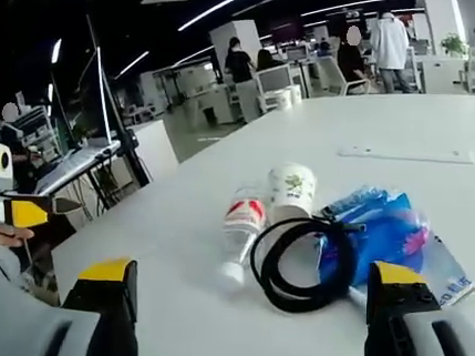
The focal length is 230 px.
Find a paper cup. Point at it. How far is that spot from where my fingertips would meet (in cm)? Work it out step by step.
Where the fingertips would meet: at (268, 261), depth: about 12.8 cm
Paper cup: at (292, 181), depth: about 30.8 cm
Ahead = object depth - fingertip depth = 30.8 - 12.8 = 18.0 cm
Right of the fingertips: about 4.7 cm
Down from the fingertips: about -3.6 cm
Straight-line distance = sqrt(ahead^2 + right^2 + down^2) = sqrt(18.0^2 + 4.7^2 + (-3.6)^2) = 18.9 cm
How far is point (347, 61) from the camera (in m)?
2.355
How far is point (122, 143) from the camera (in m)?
0.631
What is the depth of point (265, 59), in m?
2.840
